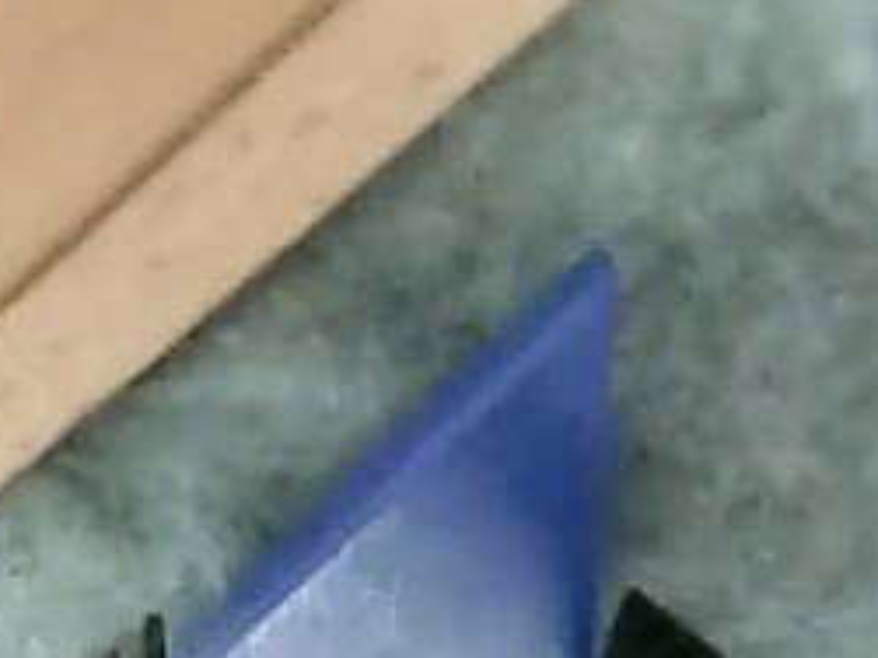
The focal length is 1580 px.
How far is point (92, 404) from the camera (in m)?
0.115
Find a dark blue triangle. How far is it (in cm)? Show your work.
Position in the image: (445, 642)
Edge pixels: (226, 596), (599, 620)
Apparent size = √((599 − 226)² + (620 − 596)²) = 374 px
Physical size ≈ 2.9 cm
Depth = focal length × physical size / apparent size = 1580 × 2.9 / 374 = 12.3 cm
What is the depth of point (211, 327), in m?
0.122
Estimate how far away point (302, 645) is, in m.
0.120
